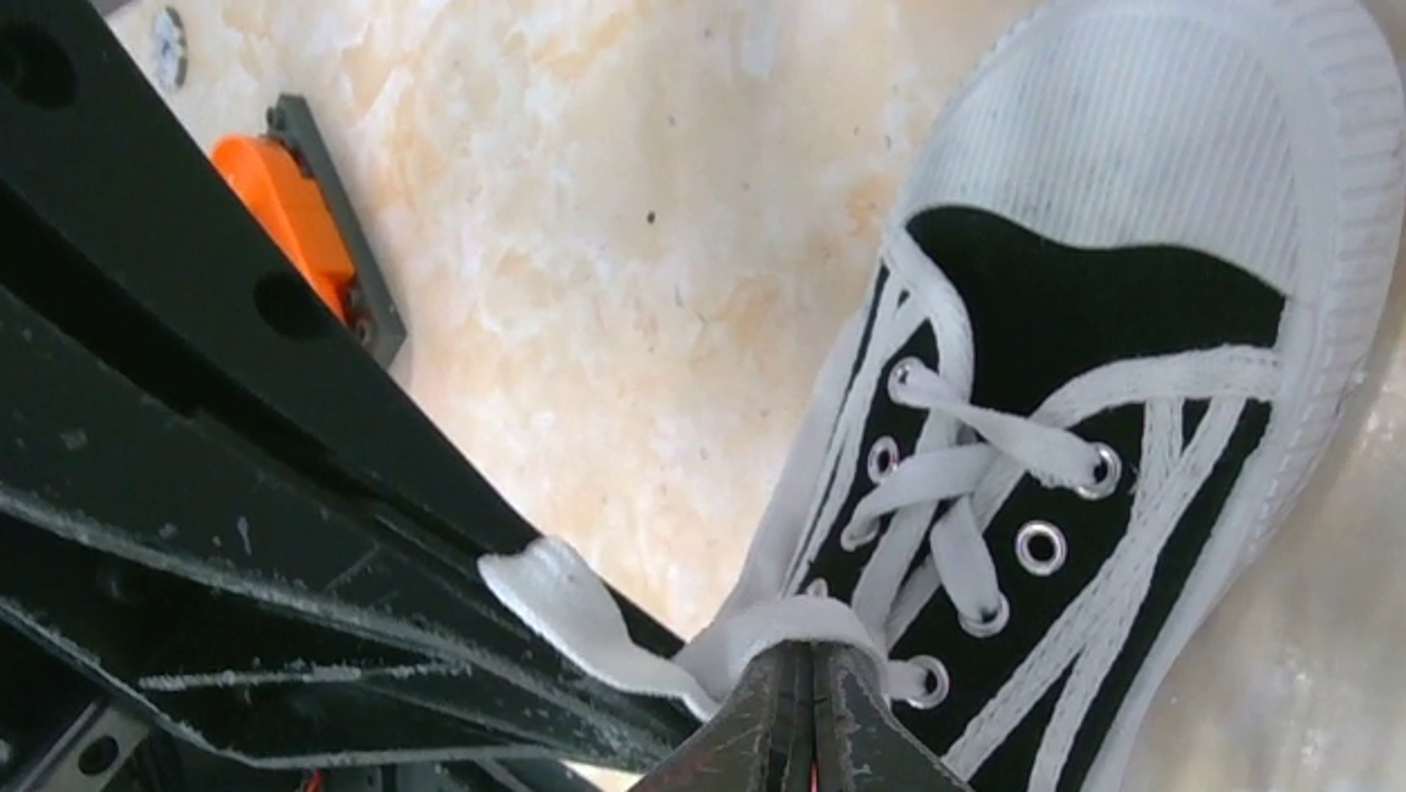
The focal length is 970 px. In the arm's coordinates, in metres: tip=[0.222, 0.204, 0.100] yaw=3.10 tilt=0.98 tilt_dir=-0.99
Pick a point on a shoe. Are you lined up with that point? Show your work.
Shoe: at (1104, 346)
Spot straight below the gripper: (912, 624)
Error right in the image: about 0.027 m
Error up in the image: about 0.048 m
Image right, in the arm's axes = (cos(yaw), sin(yaw)) = (cos(3.10), sin(3.10)) = (-0.999, 0.042)
Image up, in the arm's axes = (-sin(yaw), cos(yaw)) = (-0.042, -0.999)
Move = error right * image right + error up * image up = 0.027 * (-0.999, 0.042) + 0.048 * (-0.042, -0.999) = (-0.029, -0.047) m
Goal = tip + move = (0.222, 0.204) + (-0.029, -0.047) = (0.193, 0.157) m
Distance to move = sqrt((-0.029)^2 + (-0.047)^2) = 0.055 m
Lined up (within 0.02 m)? 0.055 >= 0.02, so no
